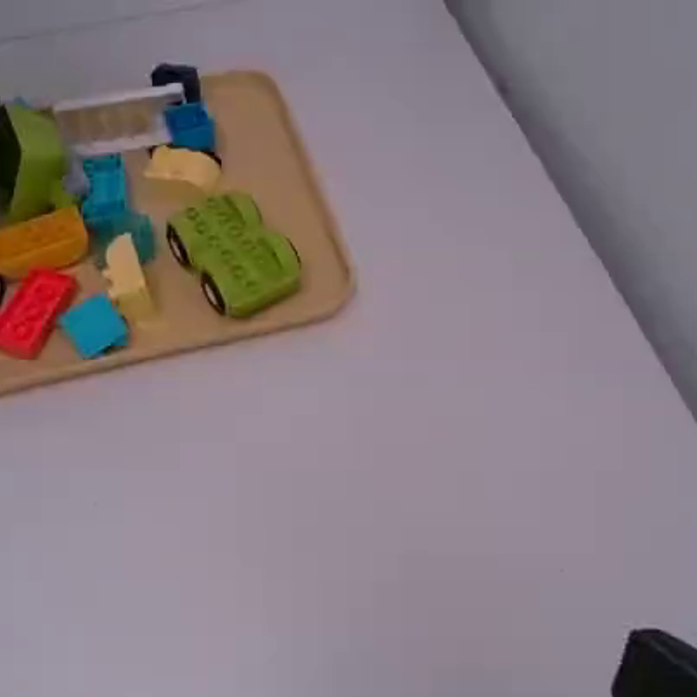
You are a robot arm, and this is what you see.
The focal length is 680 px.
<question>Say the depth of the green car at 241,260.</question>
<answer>43.4 centimetres.</answer>
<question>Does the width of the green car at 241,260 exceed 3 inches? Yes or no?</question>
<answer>No</answer>
